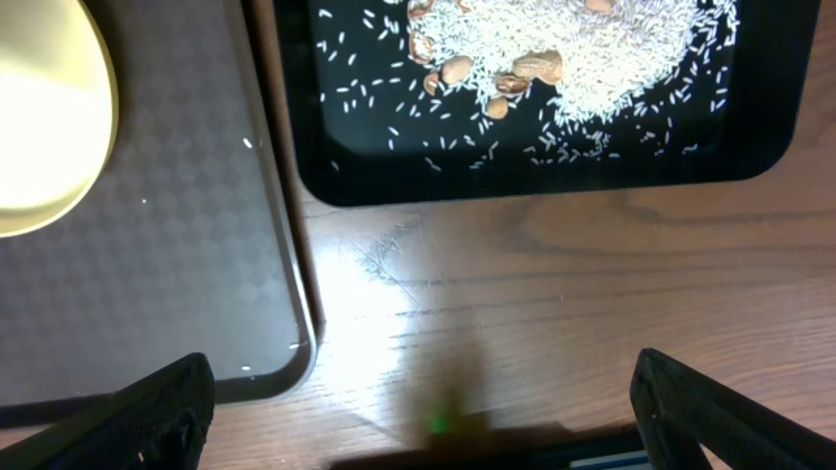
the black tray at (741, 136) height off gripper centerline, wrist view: up 0.018 m
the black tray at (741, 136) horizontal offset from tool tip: right 0.201 m
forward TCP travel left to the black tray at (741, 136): 0.191 m
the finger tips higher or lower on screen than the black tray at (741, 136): lower
